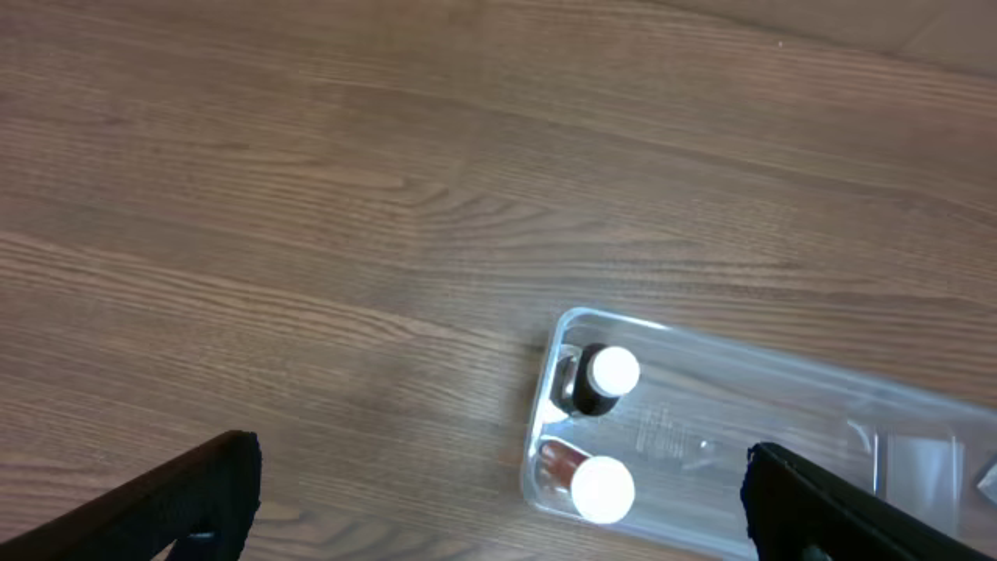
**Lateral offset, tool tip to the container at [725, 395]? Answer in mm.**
right by 192

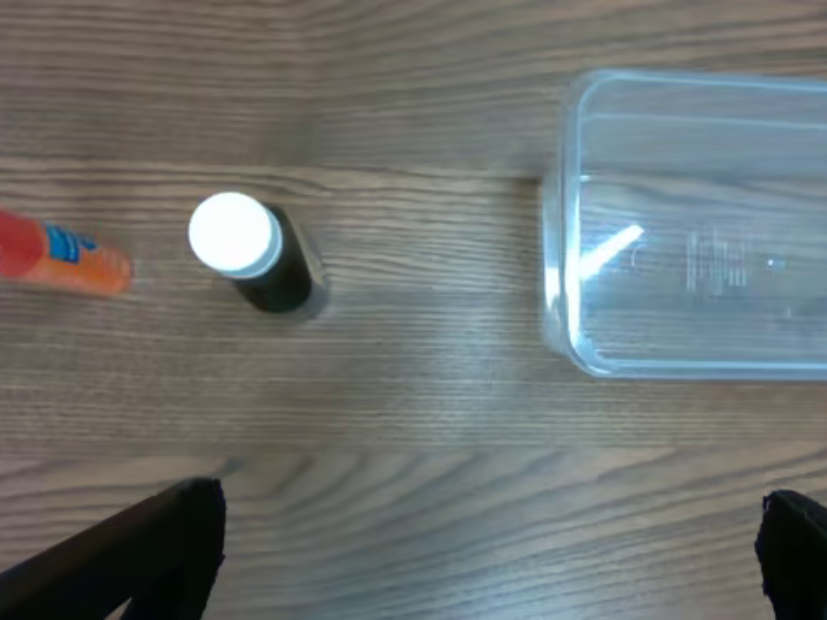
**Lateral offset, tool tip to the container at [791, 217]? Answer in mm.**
right by 190

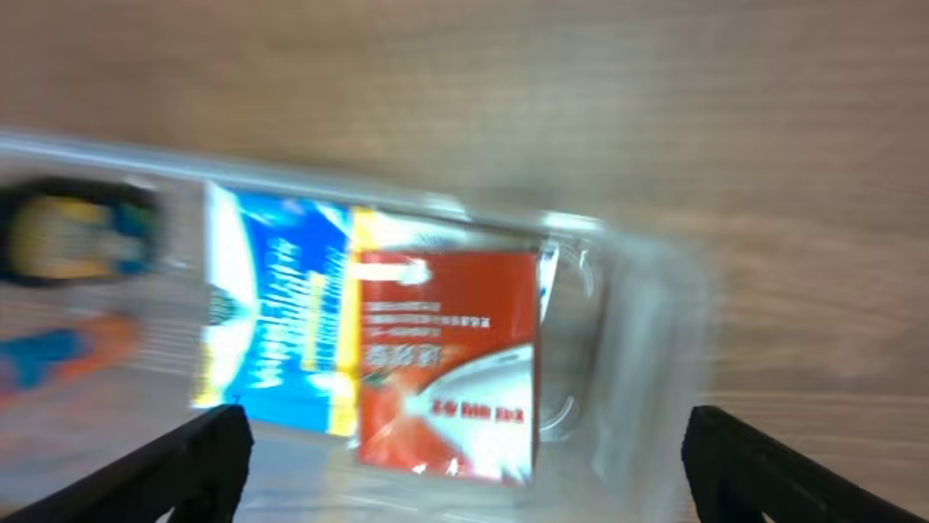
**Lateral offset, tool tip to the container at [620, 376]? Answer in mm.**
right by 84

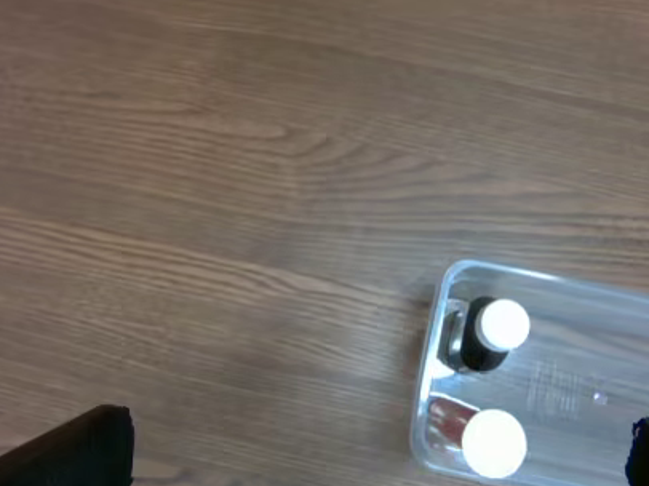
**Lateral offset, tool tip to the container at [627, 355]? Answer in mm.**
right by 205

